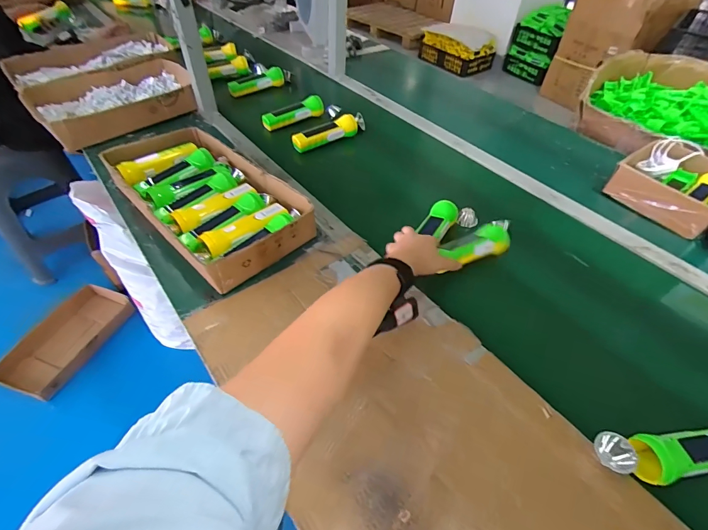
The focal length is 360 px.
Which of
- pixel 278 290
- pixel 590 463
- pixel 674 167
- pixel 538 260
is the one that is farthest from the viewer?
pixel 674 167

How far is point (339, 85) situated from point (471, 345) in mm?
945

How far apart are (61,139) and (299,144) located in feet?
1.786

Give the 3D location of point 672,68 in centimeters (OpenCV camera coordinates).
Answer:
(113.3, -70.1, 133.1)

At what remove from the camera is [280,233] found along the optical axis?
0.598 meters

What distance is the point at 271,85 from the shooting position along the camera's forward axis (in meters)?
1.114

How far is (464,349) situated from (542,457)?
0.157 metres

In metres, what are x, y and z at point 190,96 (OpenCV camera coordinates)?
(-0.427, -0.439, 0.955)

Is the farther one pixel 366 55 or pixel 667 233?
pixel 366 55

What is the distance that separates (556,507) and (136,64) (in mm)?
1334

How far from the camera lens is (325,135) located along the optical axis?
2.940ft

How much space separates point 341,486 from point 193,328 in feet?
0.992

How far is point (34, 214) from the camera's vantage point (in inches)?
54.67

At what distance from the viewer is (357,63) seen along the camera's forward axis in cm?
129.4

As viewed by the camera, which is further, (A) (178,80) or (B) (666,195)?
(A) (178,80)

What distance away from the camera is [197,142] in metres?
0.814

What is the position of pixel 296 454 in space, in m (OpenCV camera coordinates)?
(-0.044, 0.144, 0.269)

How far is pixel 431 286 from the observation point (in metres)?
0.643

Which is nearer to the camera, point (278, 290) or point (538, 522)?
point (538, 522)

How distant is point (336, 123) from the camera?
90.3 cm

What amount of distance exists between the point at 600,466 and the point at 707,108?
1306mm

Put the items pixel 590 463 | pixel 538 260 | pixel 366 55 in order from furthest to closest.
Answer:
pixel 366 55
pixel 538 260
pixel 590 463

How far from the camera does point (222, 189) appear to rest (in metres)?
0.697
